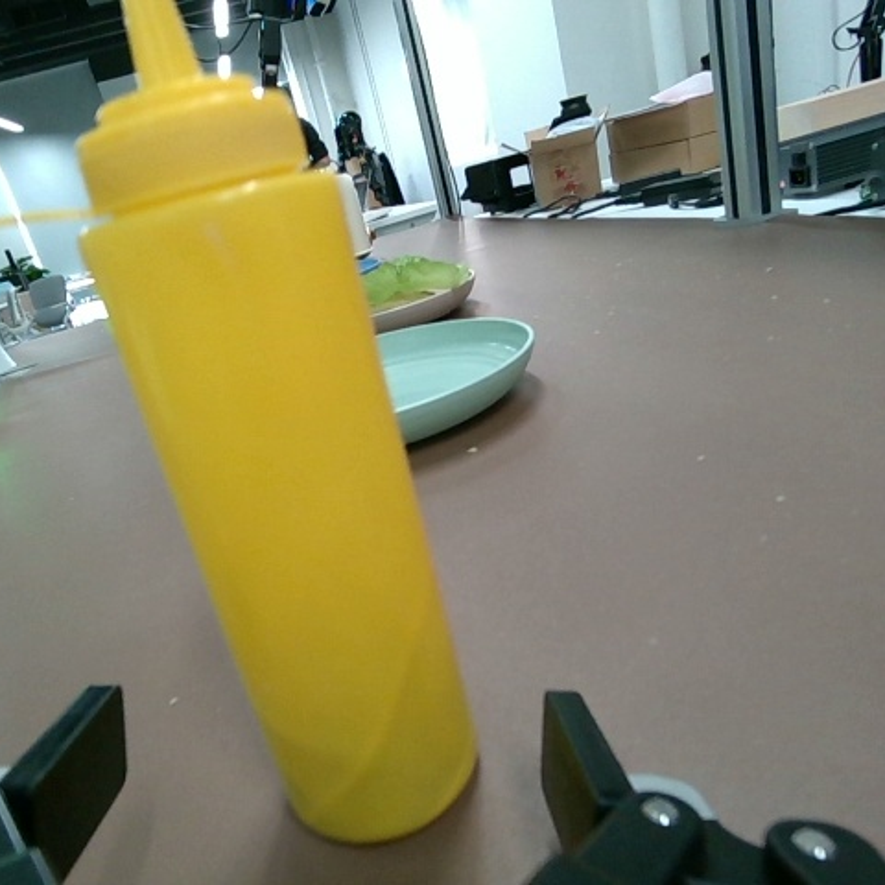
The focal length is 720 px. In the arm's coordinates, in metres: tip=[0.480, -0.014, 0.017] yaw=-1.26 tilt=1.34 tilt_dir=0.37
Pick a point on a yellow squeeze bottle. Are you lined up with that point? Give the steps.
Yellow squeeze bottle: pixel (264, 443)
Spot straight below the gripper: (341, 705)
Offset right in the picture ≈ 0.010 m, after correcting for the viewing angle (in raw pixels, the point is left of the landing spot)
Offset up in the picture ≈ -0.022 m, after correcting for the viewing angle (in raw pixels, the point is above the landing spot)
Picture right, in the arm's axes = (cos(yaw), sin(yaw)) = (cos(-1.26), sin(-1.26)) = (0.306, -0.952)
Picture up, in the arm's axes = (-sin(yaw), cos(yaw)) = (0.952, 0.306)
Move = offset right · picture right + offset up · picture up = 0.010 · (0.306, -0.952) + (-0.022) · (0.952, 0.306) = (-0.018, -0.016) m
New position = tip + move = (0.480, -0.014) + (-0.018, -0.016) = (0.462, -0.030) m
Distance to move = √((-0.018)² + (-0.016)²) = 0.024 m
Lined up (within 0.02 m)? 0.024 ≥ 0.02, so no
